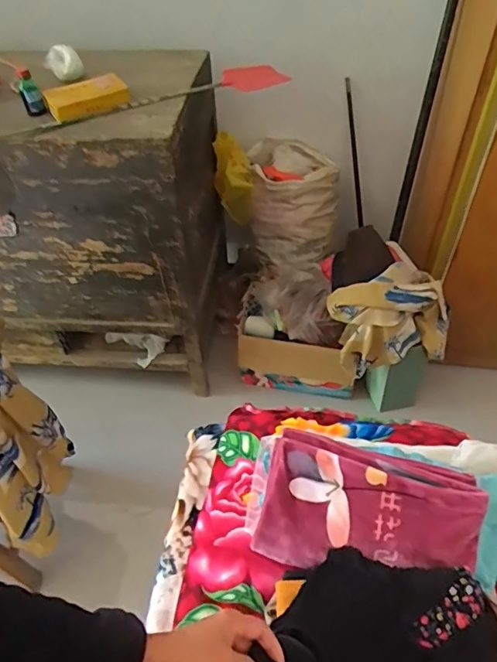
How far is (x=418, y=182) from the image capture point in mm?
1583

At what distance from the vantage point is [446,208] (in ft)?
4.560

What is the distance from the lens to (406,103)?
1.808 metres

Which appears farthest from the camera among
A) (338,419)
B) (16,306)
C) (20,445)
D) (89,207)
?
(16,306)

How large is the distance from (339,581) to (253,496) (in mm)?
274

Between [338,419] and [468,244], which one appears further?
[468,244]

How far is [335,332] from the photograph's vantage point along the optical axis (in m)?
1.525

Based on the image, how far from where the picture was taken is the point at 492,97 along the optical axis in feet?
3.719

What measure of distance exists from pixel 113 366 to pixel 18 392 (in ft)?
1.979

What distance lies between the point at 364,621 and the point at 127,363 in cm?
121.8

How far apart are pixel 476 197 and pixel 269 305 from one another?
27.67 inches

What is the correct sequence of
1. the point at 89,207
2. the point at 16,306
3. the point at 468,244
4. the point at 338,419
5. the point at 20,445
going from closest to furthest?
the point at 338,419 → the point at 20,445 → the point at 89,207 → the point at 468,244 → the point at 16,306

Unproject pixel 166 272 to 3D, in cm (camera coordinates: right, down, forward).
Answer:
(-22.8, -16.2, 137.4)

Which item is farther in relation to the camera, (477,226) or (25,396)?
(477,226)

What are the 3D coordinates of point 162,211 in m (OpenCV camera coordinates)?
(-0.214, -0.297, 1.235)

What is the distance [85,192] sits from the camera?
1223 mm

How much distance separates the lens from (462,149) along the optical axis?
1.258 m

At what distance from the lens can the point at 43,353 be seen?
1722mm

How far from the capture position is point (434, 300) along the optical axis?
1.454 meters

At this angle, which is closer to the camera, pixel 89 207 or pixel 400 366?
pixel 89 207

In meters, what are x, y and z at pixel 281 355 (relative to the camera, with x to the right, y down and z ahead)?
(0.109, 0.081, 1.647)

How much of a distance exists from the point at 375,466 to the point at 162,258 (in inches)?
31.62

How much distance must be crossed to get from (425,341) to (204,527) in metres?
0.891
